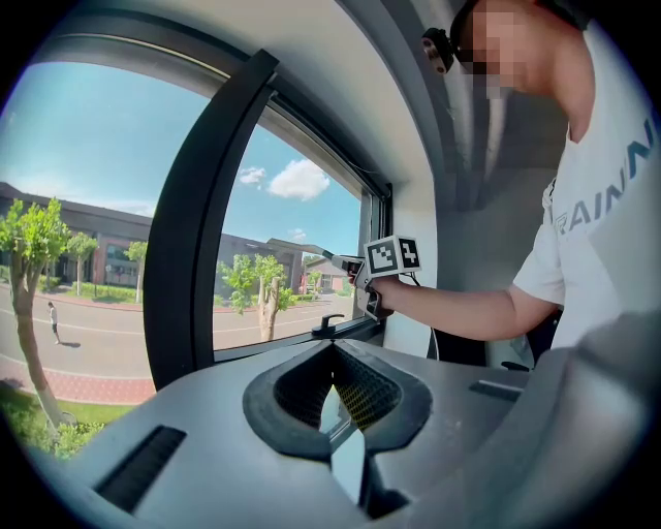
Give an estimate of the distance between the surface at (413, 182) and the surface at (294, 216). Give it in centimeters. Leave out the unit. 80.3
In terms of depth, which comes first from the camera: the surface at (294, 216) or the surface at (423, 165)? surface at (294, 216)
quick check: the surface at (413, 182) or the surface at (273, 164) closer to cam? surface at (273, 164)
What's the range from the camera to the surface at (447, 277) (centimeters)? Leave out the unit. 148.3
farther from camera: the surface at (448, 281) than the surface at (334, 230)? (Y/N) Y
